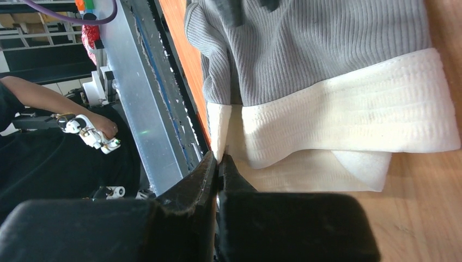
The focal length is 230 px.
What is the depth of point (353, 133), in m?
0.102
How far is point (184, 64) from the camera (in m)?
0.277
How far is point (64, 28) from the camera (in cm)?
399.9
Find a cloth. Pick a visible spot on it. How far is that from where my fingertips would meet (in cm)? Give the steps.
Where the fingertips would meet: at (219, 158), depth ≈ 14.9 cm
Cloth: at (326, 89), depth ≈ 10.9 cm
Forward = object depth - fingertip depth = 10.9 - 14.9 = -4.0 cm
Right of the fingertips ≈ 5.2 cm
Down from the fingertips ≈ -3.7 cm
Straight-line distance = √(forward² + right² + down²) = √((-4.0)² + 5.2² + (-3.7)²) = 7.5 cm
